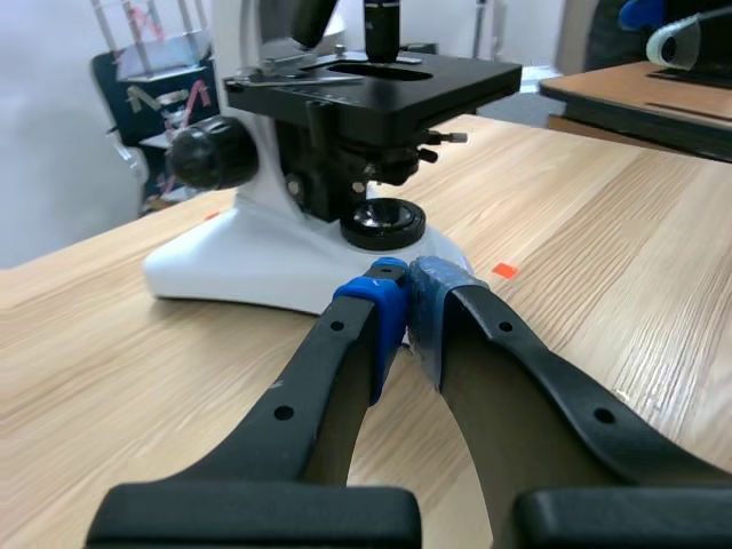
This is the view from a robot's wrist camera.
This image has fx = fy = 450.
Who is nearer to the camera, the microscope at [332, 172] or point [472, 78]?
point [472, 78]
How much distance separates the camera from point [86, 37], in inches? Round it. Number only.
44
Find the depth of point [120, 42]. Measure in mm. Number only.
1096
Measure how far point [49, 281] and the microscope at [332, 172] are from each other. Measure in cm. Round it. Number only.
32
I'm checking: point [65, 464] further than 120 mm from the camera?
Yes
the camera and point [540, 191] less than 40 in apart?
Yes
